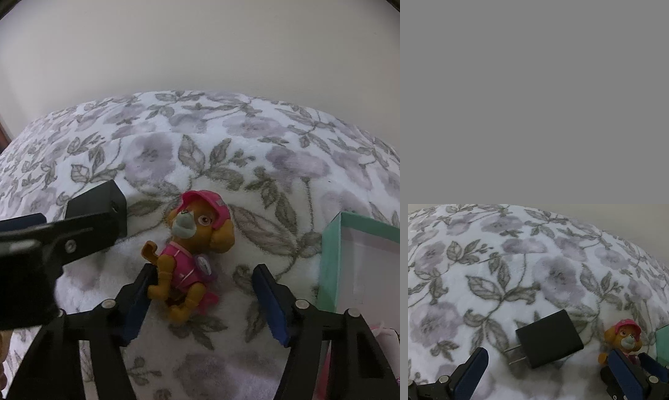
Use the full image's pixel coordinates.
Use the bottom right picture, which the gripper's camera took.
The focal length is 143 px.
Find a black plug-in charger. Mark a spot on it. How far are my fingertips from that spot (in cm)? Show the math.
Where the fingertips would meet: at (546, 345), depth ≈ 13.1 cm
Black plug-in charger: at (549, 339), depth ≈ 12.1 cm
Ahead = object depth − fingertip depth = 12.1 − 13.1 = -1.0 cm
Right of the fingertips ≈ 0.2 cm
Down from the fingertips ≈ -0.8 cm
Total distance = √(ahead² + right² + down²) = √((-1.0)² + 0.2² + (-0.8)²) = 1.3 cm
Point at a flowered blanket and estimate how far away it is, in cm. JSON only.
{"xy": [501, 269], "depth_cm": 17.1}
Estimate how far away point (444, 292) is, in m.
0.14
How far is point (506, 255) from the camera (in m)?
0.18
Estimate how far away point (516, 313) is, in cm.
15.3
